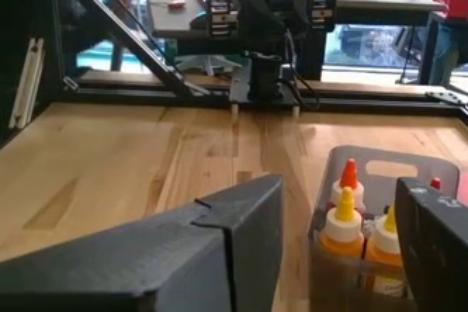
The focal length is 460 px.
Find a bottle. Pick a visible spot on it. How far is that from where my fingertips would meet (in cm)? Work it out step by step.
Where the fingertips would meet: at (345, 195), depth ≈ 10.9 cm
Bottle: at (342, 241), depth ≈ 34.4 cm
Ahead = object depth − fingertip depth = 34.4 − 10.9 = 23.5 cm
Right of the fingertips ≈ 2.1 cm
Down from the fingertips ≈ 7.4 cm
Straight-line distance = √(ahead² + right² + down²) = √(23.5² + 2.1² + 7.4²) = 24.7 cm
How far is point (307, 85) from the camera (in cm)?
85.5
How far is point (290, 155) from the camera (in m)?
0.659
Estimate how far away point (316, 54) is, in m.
1.180
